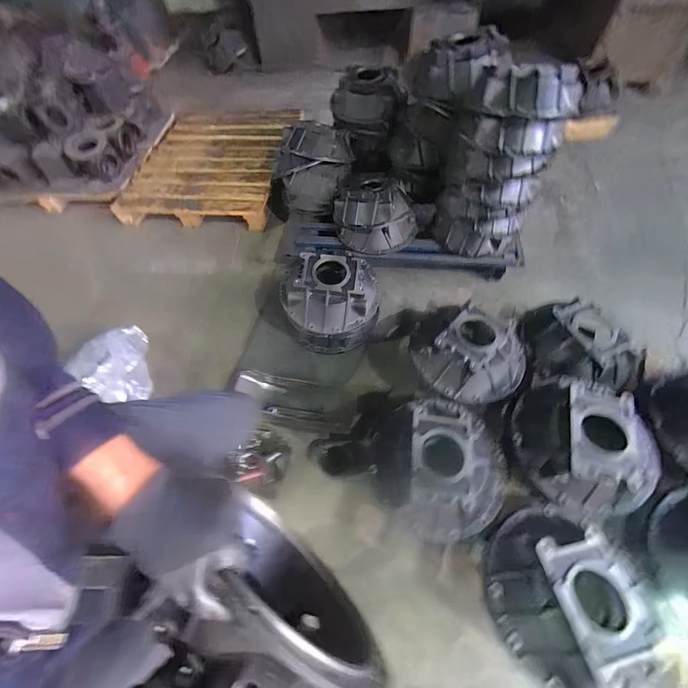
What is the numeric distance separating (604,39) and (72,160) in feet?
10.279

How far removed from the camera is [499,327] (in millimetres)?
1093

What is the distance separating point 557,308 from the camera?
1135mm

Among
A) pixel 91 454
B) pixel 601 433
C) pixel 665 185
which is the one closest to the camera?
pixel 91 454

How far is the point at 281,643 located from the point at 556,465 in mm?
867

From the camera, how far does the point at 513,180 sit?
1142mm

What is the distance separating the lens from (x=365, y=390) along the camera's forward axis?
131.0 cm

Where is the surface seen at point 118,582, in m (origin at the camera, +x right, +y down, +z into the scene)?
(-0.254, 0.268, 0.363)

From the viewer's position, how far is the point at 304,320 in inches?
48.77

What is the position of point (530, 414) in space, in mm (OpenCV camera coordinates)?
(565, 214, 977)

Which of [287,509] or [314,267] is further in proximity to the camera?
[314,267]

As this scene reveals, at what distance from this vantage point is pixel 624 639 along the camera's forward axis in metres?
0.670

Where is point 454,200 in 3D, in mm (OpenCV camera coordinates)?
(456, -590, 1326)

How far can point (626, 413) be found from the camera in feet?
2.851

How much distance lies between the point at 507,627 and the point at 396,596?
12.30 inches

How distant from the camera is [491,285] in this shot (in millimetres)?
1534

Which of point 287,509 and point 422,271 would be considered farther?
point 422,271

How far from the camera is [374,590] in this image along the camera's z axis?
96.0cm

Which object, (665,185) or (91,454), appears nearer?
(91,454)

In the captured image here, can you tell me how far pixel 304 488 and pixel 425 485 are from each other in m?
0.455

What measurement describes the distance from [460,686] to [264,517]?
76.7 cm

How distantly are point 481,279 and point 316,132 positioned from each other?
1.064 meters

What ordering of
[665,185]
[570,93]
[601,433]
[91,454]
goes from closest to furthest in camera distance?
1. [91,454]
2. [601,433]
3. [570,93]
4. [665,185]
